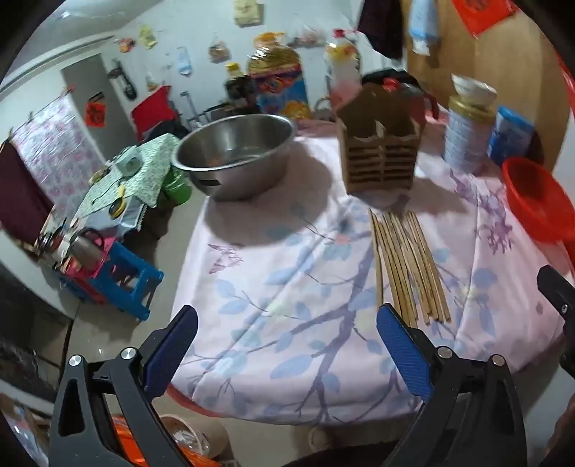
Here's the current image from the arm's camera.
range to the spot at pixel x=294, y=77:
501 mm.
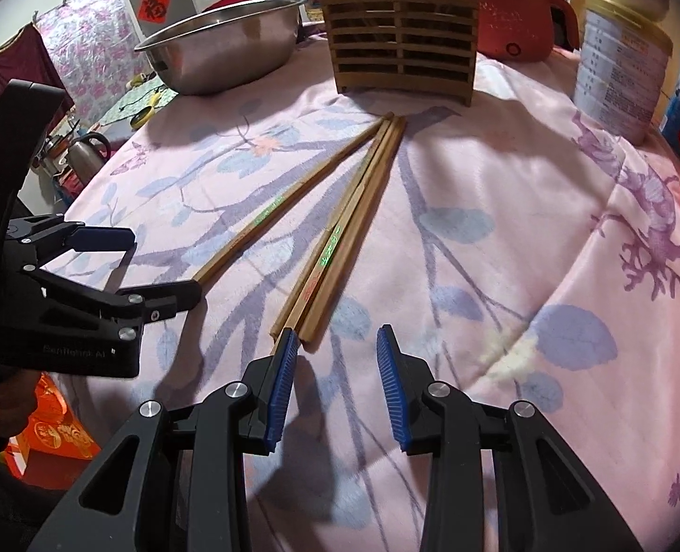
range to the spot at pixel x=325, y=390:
121 mm.
